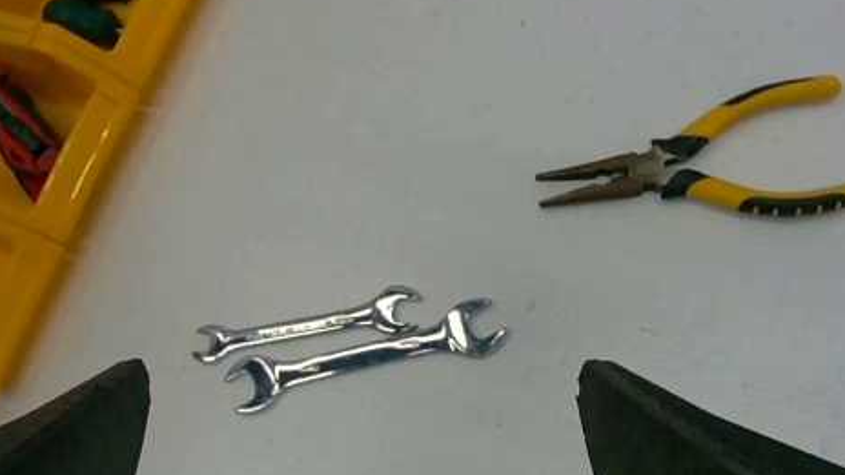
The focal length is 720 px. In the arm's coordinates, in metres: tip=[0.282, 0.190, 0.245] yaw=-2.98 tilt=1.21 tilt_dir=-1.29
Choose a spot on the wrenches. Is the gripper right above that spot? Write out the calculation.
Wrenches: pixel (354, 359)
Where the gripper would land: (519, 469)
Gap right in the image ≈ -0.091 m
Gap up in the image ≈ 0.065 m
Image right, in the arm's axes = (cos(yaw), sin(yaw)) = (cos(-2.98), sin(-2.98)) = (-0.987, -0.161)
Image up, in the arm's axes = (-sin(yaw), cos(yaw)) = (0.161, -0.987)
Move = gap right × image right + gap up × image up = -0.091 × (-0.987, -0.161) + 0.065 × (0.161, -0.987) = (0.100, -0.050) m
New position = tip + move = (0.282, 0.190) + (0.100, -0.050) = (0.382, 0.140) m
Distance to move = √(0.100² + (-0.050)²) = 0.112 m
Lined up (within 0.02 m)? 0.112 ≥ 0.02, so no
